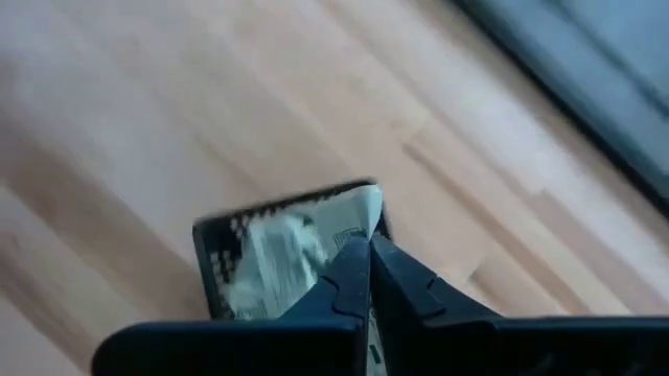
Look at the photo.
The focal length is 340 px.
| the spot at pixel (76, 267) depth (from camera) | 0.221 metres |
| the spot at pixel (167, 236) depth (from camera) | 0.235 metres |
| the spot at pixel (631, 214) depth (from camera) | 0.313 metres |
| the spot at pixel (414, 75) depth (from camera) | 0.296 metres |
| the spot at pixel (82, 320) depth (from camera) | 0.216 metres |
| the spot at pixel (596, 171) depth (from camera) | 0.314 metres |
